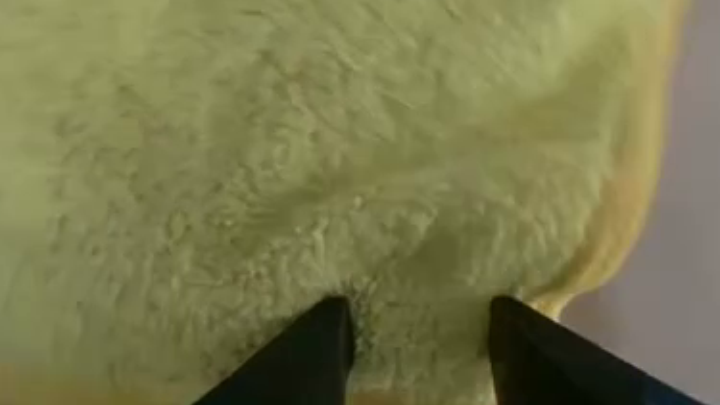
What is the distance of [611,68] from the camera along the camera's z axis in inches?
4.57

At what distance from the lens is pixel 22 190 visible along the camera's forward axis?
0.326 ft

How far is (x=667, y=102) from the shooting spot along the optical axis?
4.67 inches

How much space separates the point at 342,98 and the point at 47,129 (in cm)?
4.8

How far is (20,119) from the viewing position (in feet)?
0.329

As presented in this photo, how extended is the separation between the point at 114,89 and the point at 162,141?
0.011m

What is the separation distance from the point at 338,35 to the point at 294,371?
0.058 m

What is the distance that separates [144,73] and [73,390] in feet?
0.176

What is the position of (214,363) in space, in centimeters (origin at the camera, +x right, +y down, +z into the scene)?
(-2.4, 2.7, 10.4)

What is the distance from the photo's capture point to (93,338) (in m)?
0.101

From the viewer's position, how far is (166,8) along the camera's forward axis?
0.343 feet

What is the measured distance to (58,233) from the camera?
0.327ft

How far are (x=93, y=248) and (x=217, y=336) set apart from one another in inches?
0.97

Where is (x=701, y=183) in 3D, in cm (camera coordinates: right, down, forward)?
(6.5, -0.4, 11.9)

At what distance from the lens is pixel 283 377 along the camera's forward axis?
0.247 feet

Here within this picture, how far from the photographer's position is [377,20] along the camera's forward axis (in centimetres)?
10.7

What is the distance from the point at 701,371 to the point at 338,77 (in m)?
0.088

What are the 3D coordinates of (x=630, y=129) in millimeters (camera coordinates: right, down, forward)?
(50, -14, 116)
